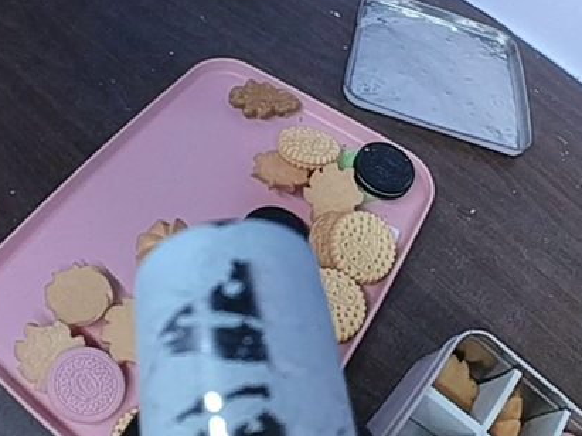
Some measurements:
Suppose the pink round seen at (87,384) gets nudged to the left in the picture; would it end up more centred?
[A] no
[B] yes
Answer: A
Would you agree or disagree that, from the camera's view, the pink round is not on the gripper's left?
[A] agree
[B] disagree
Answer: B
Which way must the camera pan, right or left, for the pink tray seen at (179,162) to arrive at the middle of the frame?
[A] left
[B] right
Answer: A
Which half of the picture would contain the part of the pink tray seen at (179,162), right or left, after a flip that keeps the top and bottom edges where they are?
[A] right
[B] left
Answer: A
